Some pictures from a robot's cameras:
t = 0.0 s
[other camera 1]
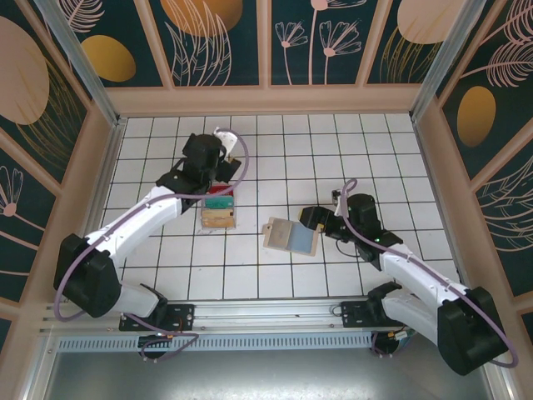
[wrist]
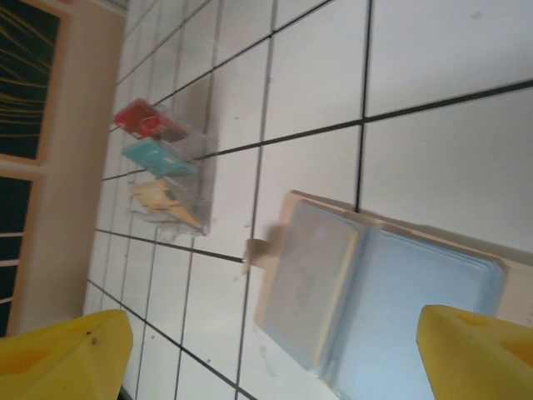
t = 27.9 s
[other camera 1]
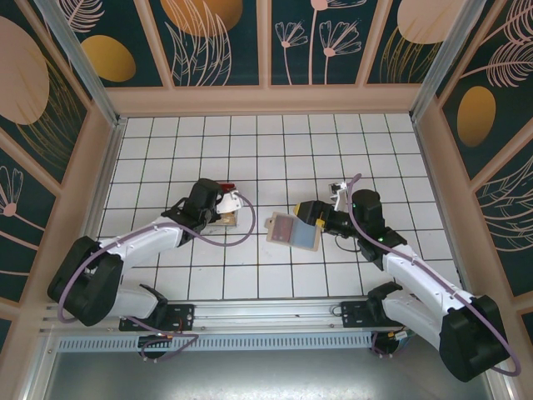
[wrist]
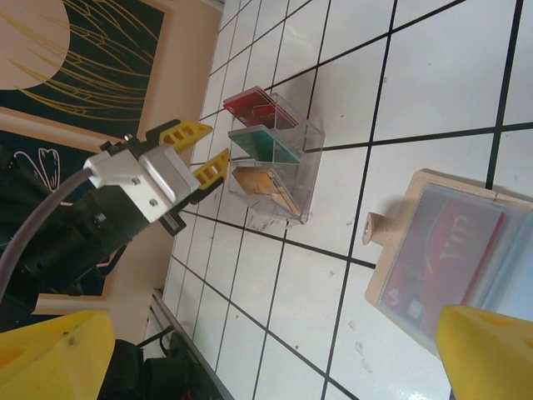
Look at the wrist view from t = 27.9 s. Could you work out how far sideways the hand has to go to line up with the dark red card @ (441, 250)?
107 millimeters to the right
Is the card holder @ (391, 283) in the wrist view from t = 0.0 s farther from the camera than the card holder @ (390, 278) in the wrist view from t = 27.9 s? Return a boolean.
false
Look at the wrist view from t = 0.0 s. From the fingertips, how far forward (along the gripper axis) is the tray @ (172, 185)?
roughly 212 millimeters
